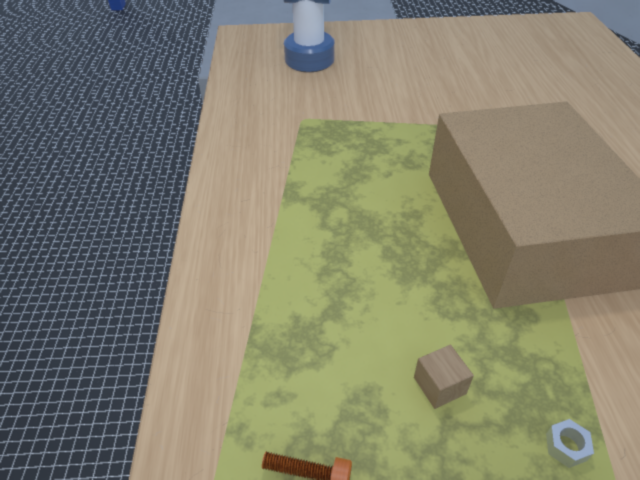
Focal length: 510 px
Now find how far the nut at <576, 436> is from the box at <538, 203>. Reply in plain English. Close to 181 mm.
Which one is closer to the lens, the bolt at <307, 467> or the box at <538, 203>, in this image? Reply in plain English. The bolt is closest.
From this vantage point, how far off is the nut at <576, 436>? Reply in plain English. Roughly 364 mm from the viewpoint.
